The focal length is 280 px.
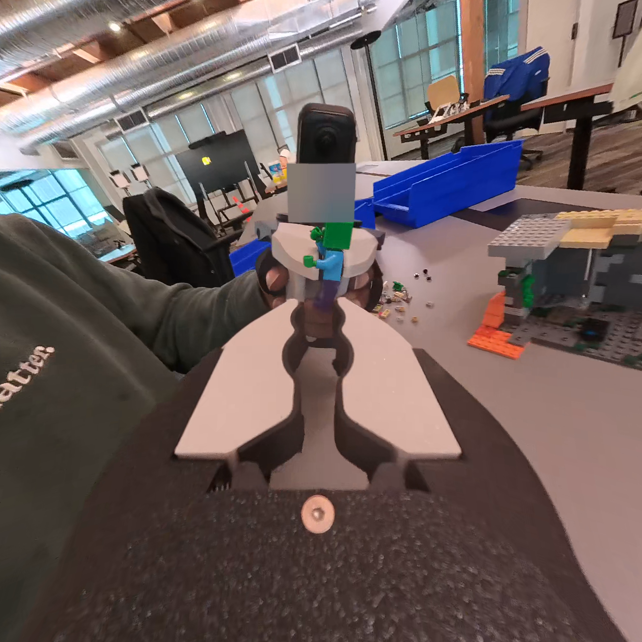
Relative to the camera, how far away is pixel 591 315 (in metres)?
0.286

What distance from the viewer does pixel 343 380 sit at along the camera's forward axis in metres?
0.083

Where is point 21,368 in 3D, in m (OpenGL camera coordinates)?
(-0.227, -0.036, -0.207)

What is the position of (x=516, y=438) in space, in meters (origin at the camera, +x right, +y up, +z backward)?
(0.151, -0.090, -0.216)

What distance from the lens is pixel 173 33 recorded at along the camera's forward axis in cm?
414.0

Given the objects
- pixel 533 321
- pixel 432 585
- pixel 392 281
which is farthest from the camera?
pixel 392 281

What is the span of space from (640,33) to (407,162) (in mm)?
1002

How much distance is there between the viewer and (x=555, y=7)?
12.029 ft

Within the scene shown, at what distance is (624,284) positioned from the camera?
10.61 inches

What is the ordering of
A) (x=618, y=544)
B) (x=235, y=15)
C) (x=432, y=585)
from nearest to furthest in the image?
(x=432, y=585) < (x=618, y=544) < (x=235, y=15)

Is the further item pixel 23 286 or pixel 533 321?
pixel 533 321

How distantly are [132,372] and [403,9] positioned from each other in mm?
7399

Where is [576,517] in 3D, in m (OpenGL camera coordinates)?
(0.154, -0.119, -0.169)

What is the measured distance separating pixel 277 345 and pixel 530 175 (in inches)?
157.08

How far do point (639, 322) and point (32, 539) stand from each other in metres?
0.503

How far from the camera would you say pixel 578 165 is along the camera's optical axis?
75.99 inches

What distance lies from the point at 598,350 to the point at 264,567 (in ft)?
1.088

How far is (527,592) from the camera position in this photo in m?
0.041

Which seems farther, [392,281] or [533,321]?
[392,281]

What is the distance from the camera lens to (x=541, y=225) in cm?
27.7

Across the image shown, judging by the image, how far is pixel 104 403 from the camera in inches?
9.69

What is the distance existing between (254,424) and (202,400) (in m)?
0.017

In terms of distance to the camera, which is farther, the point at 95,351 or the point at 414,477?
the point at 95,351
